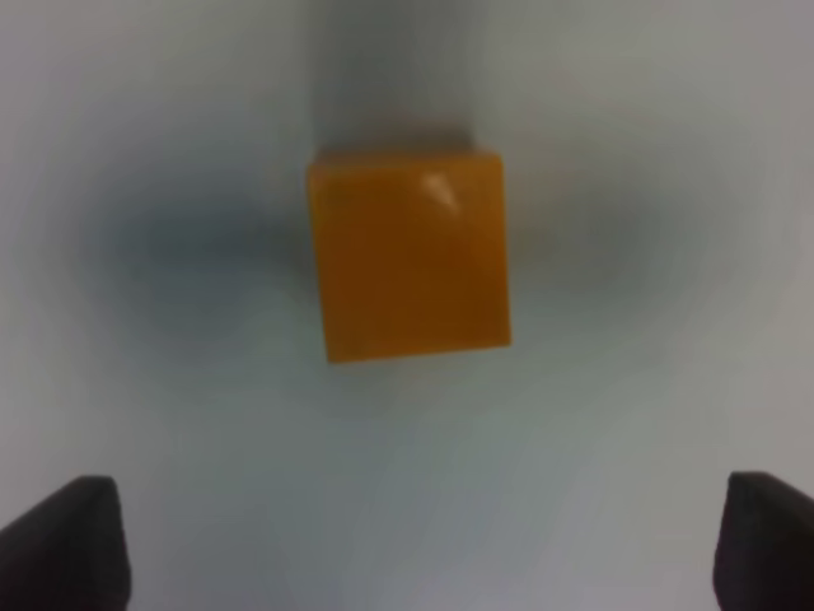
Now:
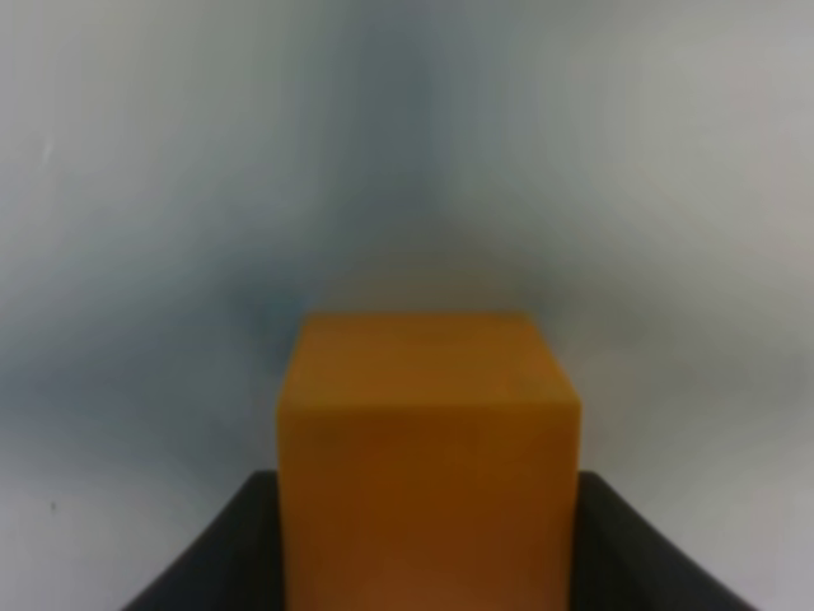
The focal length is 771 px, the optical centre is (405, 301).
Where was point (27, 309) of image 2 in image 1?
[122, 126]
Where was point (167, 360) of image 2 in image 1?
[225, 172]
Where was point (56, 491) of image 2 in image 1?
[135, 275]
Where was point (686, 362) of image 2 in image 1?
[615, 187]
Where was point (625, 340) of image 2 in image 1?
[570, 169]
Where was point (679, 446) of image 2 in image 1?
[609, 255]
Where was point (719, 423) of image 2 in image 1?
[639, 237]
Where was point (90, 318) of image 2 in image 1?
[169, 135]
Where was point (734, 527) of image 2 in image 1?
[650, 323]
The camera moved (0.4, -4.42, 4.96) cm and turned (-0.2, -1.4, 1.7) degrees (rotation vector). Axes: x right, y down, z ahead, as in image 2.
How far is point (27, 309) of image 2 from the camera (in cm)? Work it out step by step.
Same point in image 1: (122, 126)
Lens distortion: small
With the camera's turn undone = (122, 126) rotated by (0.2, 1.4, -1.7) degrees = (138, 133)
Disparity in y = 133 - 309 = -176 px
Pixels from centre = 133 - 301 = -168 px
Depth = (focal length * move down - pixels from centre * move ahead) / disparity = (771 * (-4.42) - (-168) * 4.96) / (-176) = (-3407.82 - (-833.28)) / (-176) = -2574.54 / (-176) = 14.6 cm
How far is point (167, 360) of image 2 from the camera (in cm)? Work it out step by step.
Same point in image 1: (225, 172)
Lens distortion: small
With the camera's turn undone = (225, 172) rotated by (0.2, 1.4, -1.7) degrees = (241, 175)
Disparity in y = 175 - 360 = -185 px
Pixels from centre = 175 - 301 = -126 px
Depth = (focal length * move down - pixels from centre * move ahead) / disparity = (771 * (-4.42) - (-126) * 4.96) / (-185) = (-3407.82 - (-624.96)) / (-185) = -2782.86 / (-185) = 15.0 cm
